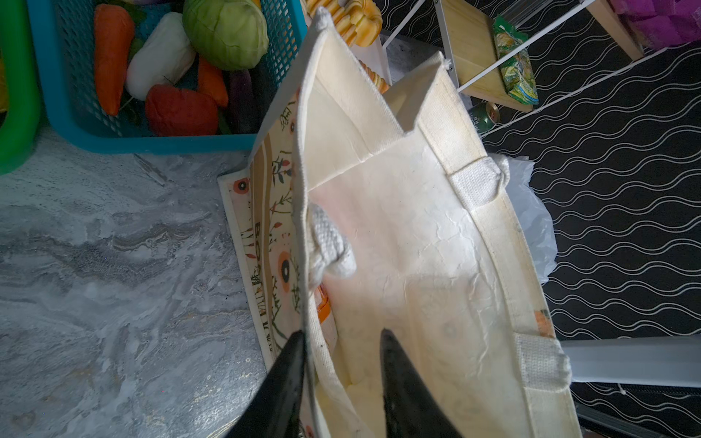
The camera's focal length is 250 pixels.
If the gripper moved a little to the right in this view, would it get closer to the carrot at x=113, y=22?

no

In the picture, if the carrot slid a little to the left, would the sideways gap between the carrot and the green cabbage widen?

yes

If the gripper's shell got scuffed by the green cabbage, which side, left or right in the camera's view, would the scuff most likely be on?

left

